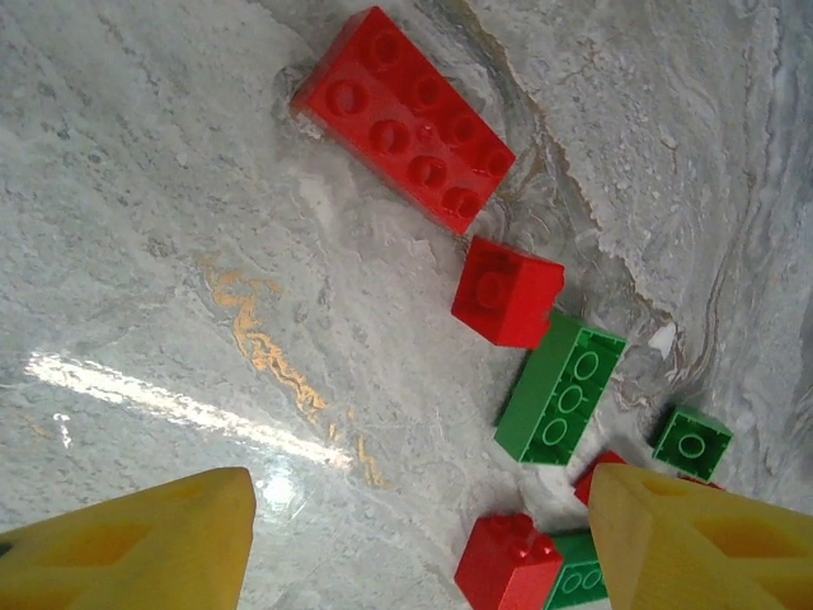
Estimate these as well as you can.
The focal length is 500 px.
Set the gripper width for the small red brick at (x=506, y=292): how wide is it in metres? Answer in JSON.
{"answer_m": 0.036}

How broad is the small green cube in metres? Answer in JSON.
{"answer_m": 0.034}

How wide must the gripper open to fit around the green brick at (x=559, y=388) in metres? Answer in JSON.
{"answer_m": 0.038}

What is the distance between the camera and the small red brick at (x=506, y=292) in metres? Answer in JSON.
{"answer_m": 0.169}

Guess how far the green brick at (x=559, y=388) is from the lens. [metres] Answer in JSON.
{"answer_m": 0.211}

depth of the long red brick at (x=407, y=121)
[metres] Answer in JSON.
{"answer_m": 0.142}

